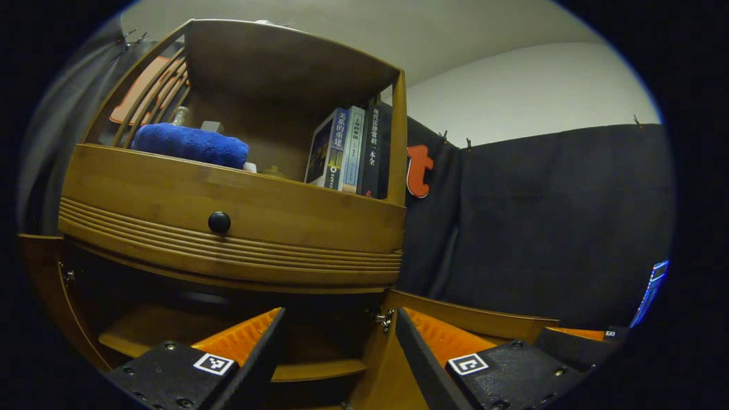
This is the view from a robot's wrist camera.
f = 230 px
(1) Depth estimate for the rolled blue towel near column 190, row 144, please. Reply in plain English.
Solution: The depth is 21.4 centimetres.
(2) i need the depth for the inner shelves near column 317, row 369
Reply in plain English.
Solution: Approximately 30.3 centimetres.
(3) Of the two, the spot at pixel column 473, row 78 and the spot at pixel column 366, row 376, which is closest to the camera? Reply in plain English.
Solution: It's the spot at pixel column 366, row 376.
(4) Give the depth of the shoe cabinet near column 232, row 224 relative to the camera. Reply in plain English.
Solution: About 21.6 centimetres.
